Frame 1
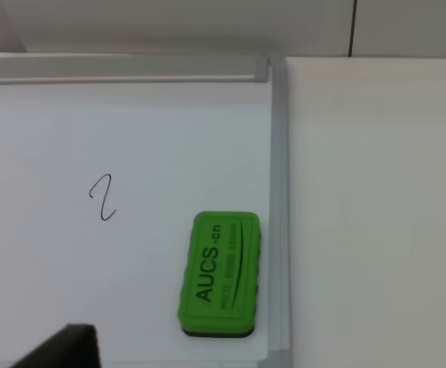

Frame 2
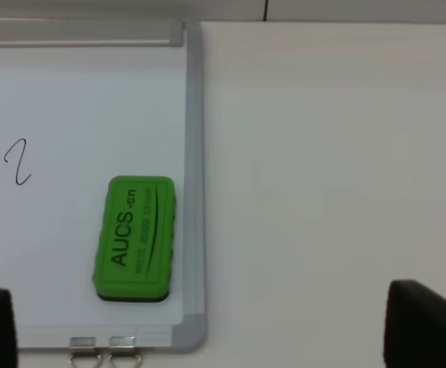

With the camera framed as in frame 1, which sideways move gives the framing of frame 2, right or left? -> right
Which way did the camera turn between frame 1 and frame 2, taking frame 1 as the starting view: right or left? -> right
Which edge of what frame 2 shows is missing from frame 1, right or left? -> right
